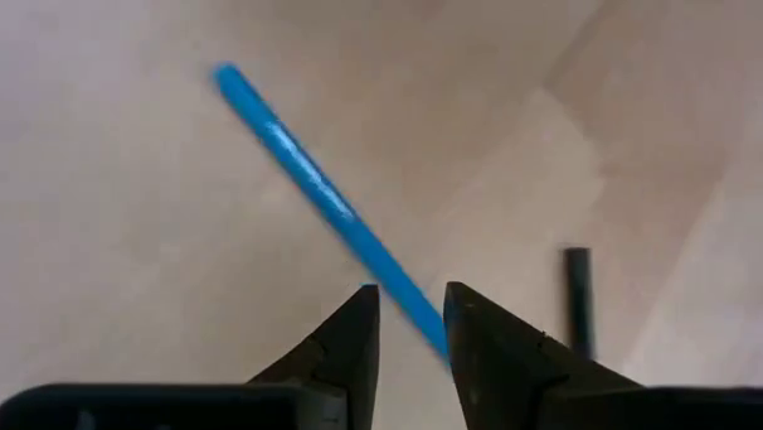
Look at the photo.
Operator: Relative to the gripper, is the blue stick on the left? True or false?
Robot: True
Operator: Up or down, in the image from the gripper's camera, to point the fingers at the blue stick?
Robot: Up
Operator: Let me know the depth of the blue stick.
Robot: 0.115m
